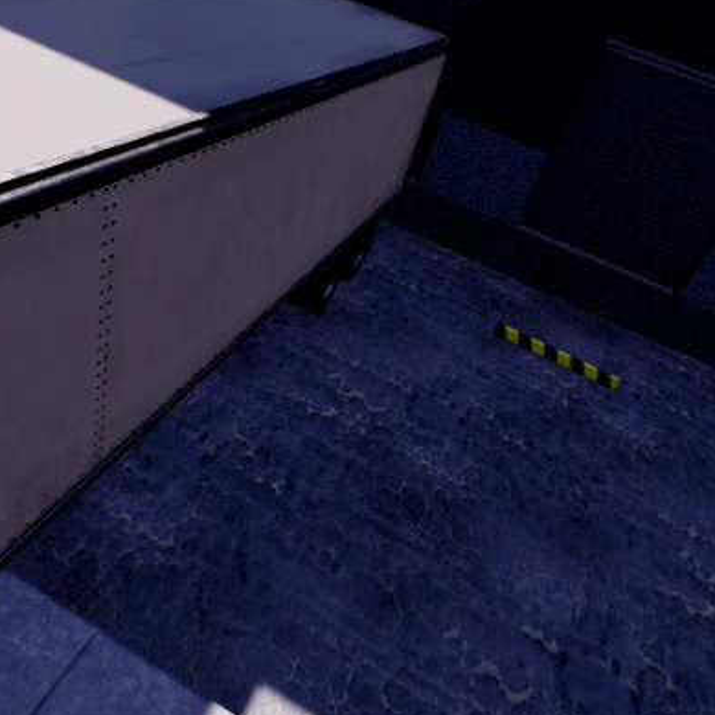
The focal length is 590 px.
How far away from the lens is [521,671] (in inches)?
241

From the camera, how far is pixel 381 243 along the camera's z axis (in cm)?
1147

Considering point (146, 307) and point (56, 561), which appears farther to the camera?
point (56, 561)

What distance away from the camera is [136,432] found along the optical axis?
514 cm

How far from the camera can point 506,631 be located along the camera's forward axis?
20.9 ft

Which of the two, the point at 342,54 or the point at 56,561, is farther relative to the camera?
the point at 342,54

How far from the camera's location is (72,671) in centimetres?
471

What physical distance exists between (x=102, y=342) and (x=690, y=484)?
27.1 ft

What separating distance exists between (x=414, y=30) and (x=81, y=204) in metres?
7.31

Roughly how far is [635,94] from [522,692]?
26.7 feet

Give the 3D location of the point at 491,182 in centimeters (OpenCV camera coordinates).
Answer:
(241, -317, 1018)

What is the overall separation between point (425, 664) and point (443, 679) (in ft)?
0.66

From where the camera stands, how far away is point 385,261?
11.0 m

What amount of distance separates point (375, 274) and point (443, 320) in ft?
5.01

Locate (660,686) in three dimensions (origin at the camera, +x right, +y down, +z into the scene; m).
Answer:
(3.08, 3.26, 6.39)

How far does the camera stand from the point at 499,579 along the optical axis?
6774 mm

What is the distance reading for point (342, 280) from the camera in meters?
10.2

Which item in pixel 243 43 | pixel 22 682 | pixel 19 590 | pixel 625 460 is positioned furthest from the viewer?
pixel 625 460

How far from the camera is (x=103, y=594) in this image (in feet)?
18.4

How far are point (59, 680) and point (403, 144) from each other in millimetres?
7863

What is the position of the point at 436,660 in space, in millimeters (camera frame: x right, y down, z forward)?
(757, 2812, 5974)

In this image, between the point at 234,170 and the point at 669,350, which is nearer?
the point at 234,170

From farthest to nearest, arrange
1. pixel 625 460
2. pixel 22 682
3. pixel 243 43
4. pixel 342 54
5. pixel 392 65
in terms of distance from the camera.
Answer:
pixel 625 460
pixel 392 65
pixel 342 54
pixel 243 43
pixel 22 682
